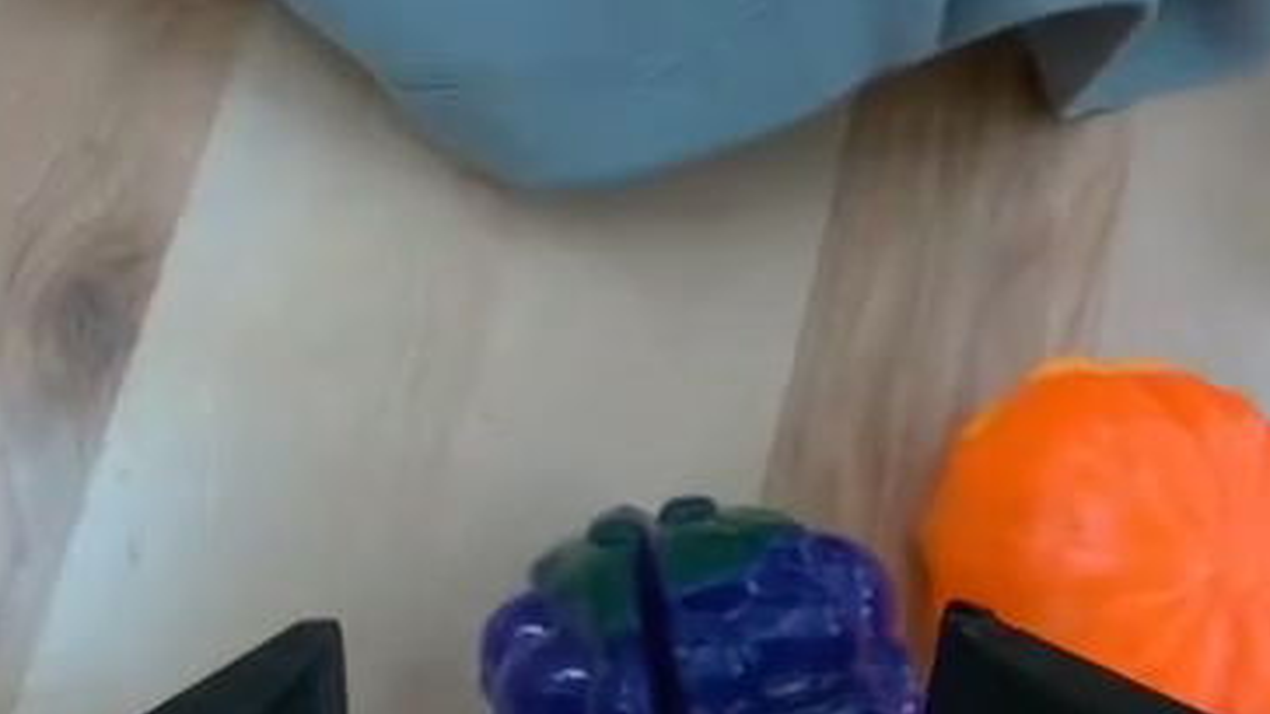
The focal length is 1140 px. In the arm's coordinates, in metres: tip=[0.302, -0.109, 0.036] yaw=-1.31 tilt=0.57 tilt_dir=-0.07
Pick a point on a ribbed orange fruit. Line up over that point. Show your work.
Ribbed orange fruit: at (1131, 526)
Spot straight below the gripper: (619, 664)
Error right in the image ≈ 0.063 m
Error up in the image ≈ 0.015 m
Image right, in the arm's axes = (cos(yaw), sin(yaw)) = (cos(-1.31), sin(-1.31)) = (0.258, -0.966)
Image up, in the arm's axes = (-sin(yaw), cos(yaw)) = (0.966, 0.258)
Move = error right × image right + error up × image up = 0.063 × (0.258, -0.966) + 0.015 × (0.966, 0.258) = (0.031, -0.057) m
New position = tip + move = (0.302, -0.109) + (0.031, -0.057) = (0.333, -0.166) m
Length of the move = √(0.031² + (-0.057)²) = 0.065 m
Lined up to begin with (within 0.02 m)? 0.065 ≥ 0.02, so no
